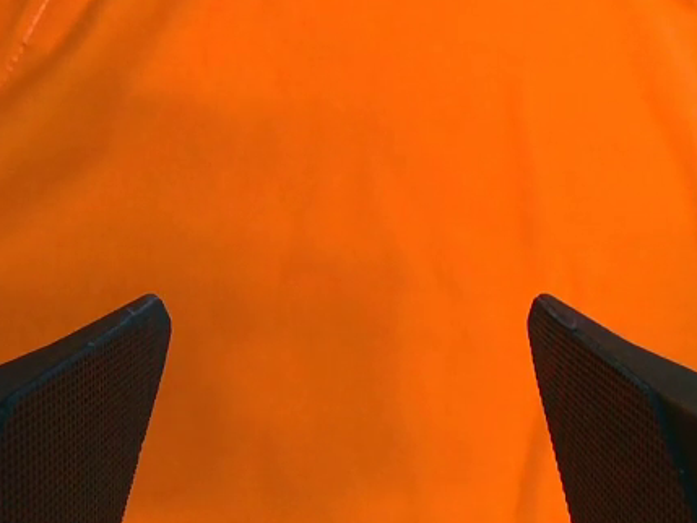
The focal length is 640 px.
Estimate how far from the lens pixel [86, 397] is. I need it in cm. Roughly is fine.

around 11 centimeters

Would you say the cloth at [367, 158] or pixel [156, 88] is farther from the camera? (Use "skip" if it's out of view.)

the cloth at [367, 158]

